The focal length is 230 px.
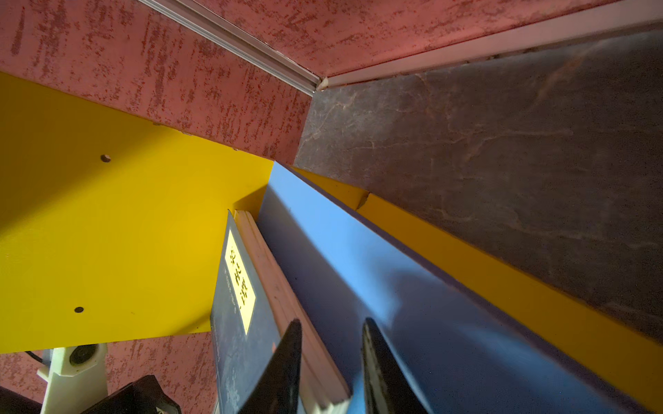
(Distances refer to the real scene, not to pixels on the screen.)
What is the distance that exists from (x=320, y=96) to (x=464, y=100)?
1.053ft

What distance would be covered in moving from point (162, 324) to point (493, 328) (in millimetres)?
292

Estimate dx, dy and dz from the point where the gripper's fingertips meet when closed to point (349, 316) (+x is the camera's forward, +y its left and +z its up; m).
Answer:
(0.025, -0.013, -0.005)

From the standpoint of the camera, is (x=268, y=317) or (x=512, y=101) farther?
(x=512, y=101)

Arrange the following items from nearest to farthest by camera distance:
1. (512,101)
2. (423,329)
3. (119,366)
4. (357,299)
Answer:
(423,329) < (357,299) < (512,101) < (119,366)

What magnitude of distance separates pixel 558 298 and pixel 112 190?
13.14 inches

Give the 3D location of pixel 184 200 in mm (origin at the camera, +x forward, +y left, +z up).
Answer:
(215, 132, 1)

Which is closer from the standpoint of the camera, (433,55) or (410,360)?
(410,360)

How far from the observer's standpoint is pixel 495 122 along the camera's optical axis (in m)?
0.214

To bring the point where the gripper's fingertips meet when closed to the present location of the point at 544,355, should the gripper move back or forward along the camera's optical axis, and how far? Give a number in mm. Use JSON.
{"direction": "back", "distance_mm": 33}

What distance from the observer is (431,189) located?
9.95 inches

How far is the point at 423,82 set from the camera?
0.945 ft

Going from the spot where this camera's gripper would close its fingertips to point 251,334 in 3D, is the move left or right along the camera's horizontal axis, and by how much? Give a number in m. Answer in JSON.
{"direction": "left", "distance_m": 0.048}

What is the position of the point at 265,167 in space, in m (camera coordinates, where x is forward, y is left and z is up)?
(0.244, 0.065, 0.033)

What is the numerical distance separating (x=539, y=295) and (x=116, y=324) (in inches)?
13.92

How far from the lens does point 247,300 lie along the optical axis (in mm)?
168

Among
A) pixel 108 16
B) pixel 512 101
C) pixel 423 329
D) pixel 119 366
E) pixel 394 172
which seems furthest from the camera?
pixel 119 366

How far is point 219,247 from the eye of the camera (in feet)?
0.807

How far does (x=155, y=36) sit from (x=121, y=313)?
1.445ft

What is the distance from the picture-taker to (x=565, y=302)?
0.491 feet

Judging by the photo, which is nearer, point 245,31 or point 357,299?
point 357,299

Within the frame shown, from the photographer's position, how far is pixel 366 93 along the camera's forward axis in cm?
37.3

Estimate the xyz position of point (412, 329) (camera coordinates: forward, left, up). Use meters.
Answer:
(0.092, -0.034, -0.047)

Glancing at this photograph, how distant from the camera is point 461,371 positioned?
76 mm

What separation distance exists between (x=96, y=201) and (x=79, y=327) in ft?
0.368

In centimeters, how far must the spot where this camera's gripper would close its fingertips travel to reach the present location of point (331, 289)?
4.1

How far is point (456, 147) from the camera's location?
0.239 m
